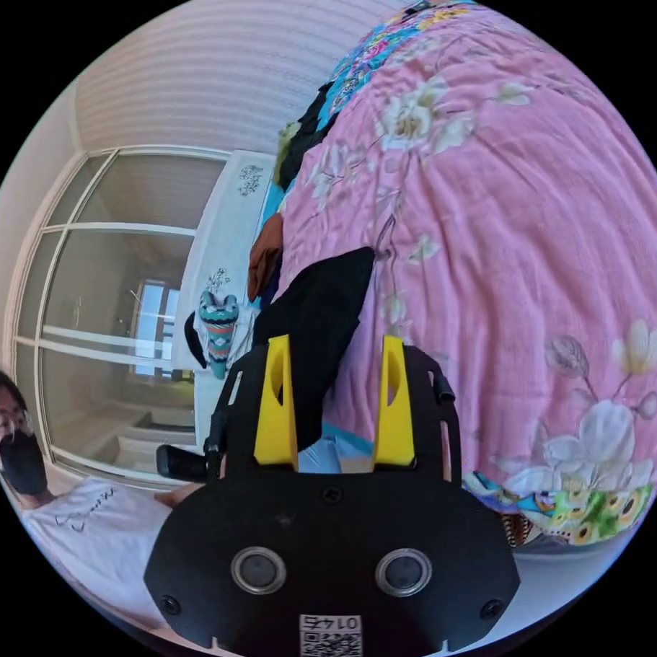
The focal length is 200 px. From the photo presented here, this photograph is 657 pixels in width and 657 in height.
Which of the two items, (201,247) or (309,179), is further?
(201,247)

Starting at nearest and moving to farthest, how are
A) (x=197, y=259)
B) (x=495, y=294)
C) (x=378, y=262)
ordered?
(x=495, y=294), (x=378, y=262), (x=197, y=259)

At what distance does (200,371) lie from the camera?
1469mm

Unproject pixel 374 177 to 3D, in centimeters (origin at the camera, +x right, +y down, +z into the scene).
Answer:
(8.4, -27.5, 30.6)

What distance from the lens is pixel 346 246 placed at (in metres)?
0.362

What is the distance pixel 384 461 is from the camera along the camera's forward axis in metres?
0.056

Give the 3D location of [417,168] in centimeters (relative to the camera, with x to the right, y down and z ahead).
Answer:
(12.0, -21.9, 21.1)

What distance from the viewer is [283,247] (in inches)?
30.44

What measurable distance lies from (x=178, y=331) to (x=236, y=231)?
38.58 inches

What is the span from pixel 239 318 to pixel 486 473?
3.547 ft

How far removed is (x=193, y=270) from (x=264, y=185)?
108.5 cm

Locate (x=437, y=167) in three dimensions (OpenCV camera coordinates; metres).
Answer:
(0.131, -0.195, 0.178)

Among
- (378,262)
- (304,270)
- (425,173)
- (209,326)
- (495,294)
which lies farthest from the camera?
(209,326)

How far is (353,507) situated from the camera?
40mm

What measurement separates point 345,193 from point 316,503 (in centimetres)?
49.6

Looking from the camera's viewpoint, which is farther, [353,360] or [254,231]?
[254,231]

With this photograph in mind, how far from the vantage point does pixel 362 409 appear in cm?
28.2

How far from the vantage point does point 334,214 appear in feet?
1.413

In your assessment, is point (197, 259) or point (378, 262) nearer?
point (378, 262)

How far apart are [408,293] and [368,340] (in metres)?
0.091

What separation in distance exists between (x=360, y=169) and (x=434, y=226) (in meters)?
0.284

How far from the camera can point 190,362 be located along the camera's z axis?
4.398 feet

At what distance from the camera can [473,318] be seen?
0.494ft
